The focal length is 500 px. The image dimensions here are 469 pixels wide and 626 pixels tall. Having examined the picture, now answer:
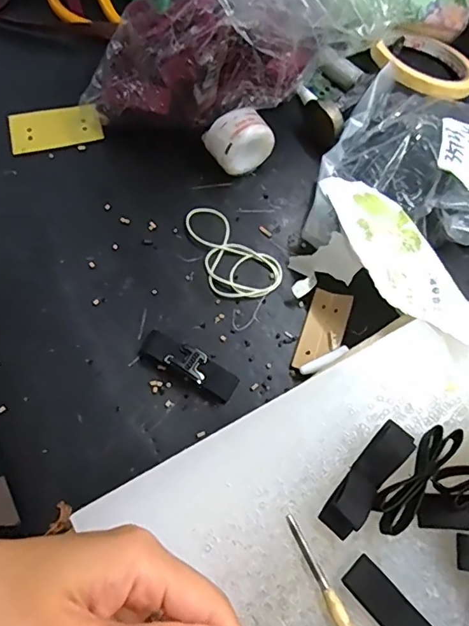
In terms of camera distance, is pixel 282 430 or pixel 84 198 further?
pixel 84 198

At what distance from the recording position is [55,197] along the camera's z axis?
1.214 ft

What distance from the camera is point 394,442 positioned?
0.26m

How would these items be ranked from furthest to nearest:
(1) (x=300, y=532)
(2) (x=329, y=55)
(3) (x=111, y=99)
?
(2) (x=329, y=55) > (3) (x=111, y=99) > (1) (x=300, y=532)

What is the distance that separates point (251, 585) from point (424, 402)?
5.36 inches

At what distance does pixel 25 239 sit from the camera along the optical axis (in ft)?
1.16

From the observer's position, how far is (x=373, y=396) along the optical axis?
0.935 ft

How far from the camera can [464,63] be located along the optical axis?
430 millimetres

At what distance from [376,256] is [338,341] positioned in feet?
0.21

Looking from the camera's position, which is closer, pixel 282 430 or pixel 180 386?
pixel 282 430

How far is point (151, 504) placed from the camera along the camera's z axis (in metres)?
0.26

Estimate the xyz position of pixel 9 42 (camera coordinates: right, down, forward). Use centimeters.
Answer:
(-18.6, -22.5, 42.2)

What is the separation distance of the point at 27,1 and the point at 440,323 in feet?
1.41

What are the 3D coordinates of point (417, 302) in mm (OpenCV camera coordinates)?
(113, -7, 307)

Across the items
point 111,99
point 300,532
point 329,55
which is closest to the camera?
point 300,532

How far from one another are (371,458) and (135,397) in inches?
5.83

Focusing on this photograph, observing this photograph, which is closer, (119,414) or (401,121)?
(119,414)

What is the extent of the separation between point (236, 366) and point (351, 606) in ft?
0.49

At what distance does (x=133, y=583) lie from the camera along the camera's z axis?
0.600 feet

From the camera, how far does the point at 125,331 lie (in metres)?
0.34

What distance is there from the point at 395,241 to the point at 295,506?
0.570 feet

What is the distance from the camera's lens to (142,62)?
34.4cm

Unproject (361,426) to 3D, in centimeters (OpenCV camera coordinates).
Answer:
(7.1, 6.4, 27.8)
